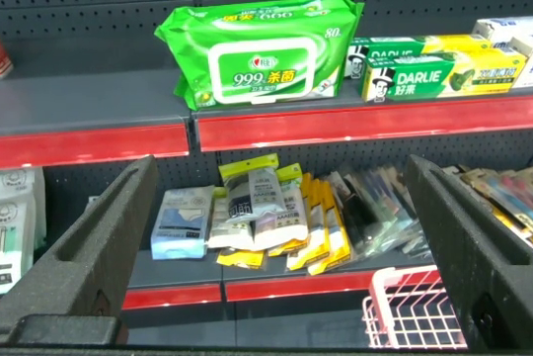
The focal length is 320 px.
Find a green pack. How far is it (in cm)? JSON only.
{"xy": [259, 50], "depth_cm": 32.8}
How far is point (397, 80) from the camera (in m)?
0.366
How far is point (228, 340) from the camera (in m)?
0.924
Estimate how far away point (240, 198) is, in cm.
71.2
